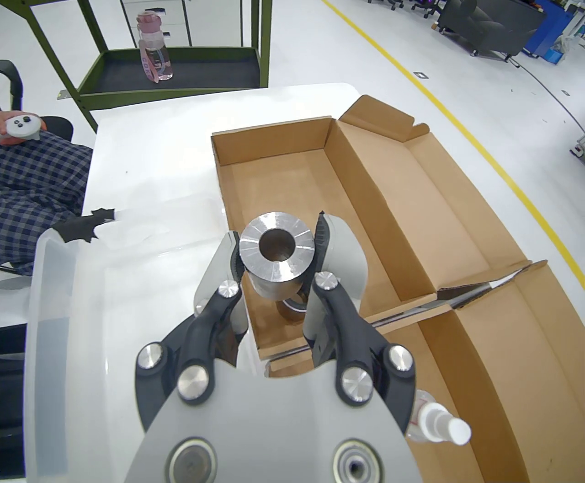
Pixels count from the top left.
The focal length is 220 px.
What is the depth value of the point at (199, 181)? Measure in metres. The depth is 0.379 metres.
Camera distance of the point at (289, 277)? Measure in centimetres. 10.8 centimetres, roughly.
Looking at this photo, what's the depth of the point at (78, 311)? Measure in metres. Looks like 0.265 metres.
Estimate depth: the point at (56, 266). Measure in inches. The camera is 8.7 inches from the point at (56, 266).
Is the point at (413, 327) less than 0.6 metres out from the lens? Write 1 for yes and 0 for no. 1
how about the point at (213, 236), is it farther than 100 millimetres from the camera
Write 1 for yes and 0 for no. 1
